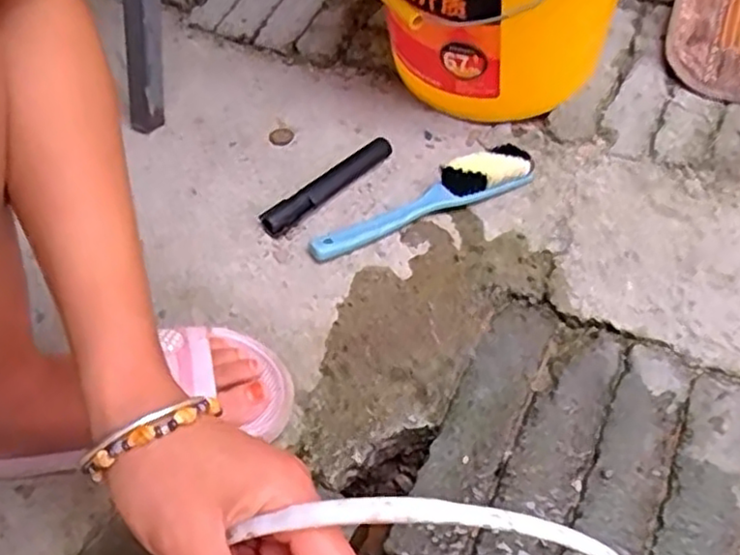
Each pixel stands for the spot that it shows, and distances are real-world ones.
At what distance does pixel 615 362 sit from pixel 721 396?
0.08 m

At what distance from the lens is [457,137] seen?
0.73 metres

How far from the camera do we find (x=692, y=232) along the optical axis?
2.081ft

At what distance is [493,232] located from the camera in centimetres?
64.0

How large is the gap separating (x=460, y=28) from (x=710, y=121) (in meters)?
0.28

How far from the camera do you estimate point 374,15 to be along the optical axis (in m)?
0.84

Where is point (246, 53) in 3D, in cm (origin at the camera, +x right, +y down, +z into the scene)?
(-14.8, -26.8, 83.5)

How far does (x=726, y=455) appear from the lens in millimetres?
509

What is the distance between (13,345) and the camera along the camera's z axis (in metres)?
0.40

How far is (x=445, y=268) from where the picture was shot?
61.9 cm

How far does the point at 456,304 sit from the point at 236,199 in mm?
236

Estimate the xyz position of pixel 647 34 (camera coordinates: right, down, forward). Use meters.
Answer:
(0.307, -0.270, 0.786)

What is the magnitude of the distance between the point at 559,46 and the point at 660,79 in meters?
0.11

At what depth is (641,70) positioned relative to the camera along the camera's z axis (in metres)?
0.76

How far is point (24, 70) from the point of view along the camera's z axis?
0.30m

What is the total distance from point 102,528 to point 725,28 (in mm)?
782

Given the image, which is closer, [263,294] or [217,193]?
[263,294]

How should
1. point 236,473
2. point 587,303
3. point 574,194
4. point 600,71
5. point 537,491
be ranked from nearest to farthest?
point 236,473 → point 537,491 → point 587,303 → point 574,194 → point 600,71

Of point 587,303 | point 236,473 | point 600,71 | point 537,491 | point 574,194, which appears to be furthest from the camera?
point 600,71

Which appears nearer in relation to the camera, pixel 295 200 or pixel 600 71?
pixel 295 200

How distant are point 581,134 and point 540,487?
0.38 m

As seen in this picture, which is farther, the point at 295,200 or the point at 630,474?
the point at 295,200

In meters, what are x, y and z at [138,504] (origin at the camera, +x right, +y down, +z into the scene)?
(-0.088, 0.087, 0.265)
